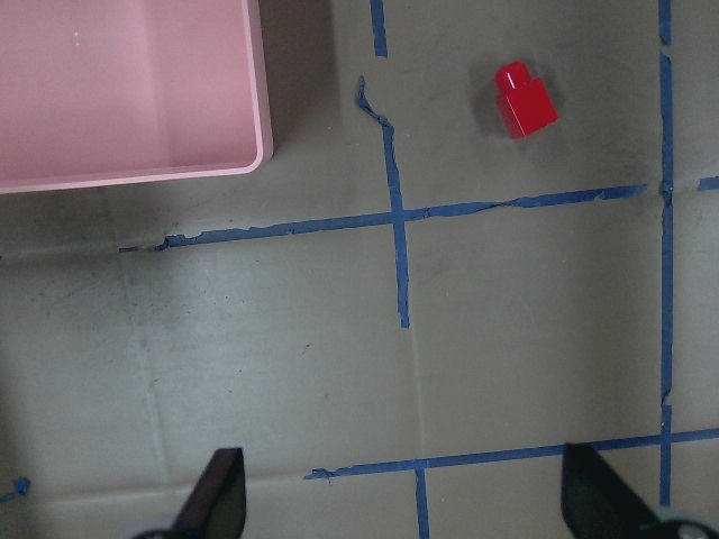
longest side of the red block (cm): 5.8
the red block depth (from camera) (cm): 41.4
